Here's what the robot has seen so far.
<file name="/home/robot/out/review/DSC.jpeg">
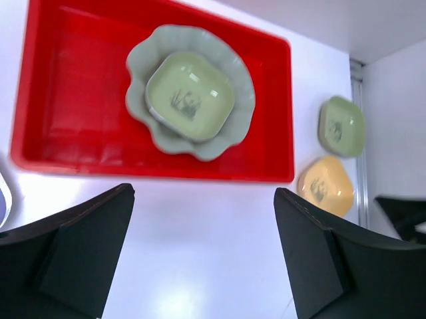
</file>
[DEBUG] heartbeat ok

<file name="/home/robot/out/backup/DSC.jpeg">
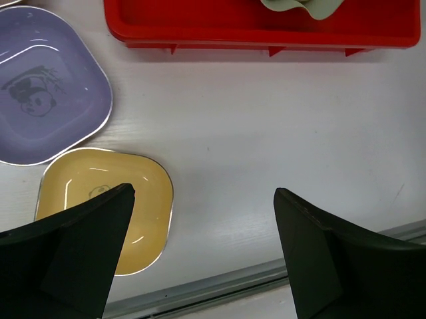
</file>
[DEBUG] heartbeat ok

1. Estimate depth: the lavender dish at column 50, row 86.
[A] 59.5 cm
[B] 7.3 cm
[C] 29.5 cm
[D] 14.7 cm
[C] 29.5 cm
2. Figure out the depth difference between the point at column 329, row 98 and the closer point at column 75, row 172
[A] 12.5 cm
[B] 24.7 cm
[A] 12.5 cm
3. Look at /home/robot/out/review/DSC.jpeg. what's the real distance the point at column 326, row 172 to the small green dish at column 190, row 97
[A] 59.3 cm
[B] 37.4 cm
[B] 37.4 cm
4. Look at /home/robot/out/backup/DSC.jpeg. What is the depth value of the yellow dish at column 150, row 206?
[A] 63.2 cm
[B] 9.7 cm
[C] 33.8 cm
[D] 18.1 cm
[C] 33.8 cm
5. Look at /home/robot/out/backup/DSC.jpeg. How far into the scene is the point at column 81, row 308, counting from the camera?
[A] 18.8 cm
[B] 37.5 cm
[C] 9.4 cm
[C] 9.4 cm
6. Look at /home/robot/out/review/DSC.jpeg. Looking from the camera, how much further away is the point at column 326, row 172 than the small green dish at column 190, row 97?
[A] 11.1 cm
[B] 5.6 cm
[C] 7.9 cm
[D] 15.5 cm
[D] 15.5 cm
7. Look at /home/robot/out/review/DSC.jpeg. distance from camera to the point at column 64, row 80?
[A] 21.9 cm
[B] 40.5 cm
[B] 40.5 cm
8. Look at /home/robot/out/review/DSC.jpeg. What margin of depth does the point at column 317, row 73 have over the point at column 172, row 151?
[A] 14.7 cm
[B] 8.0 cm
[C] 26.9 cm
[C] 26.9 cm
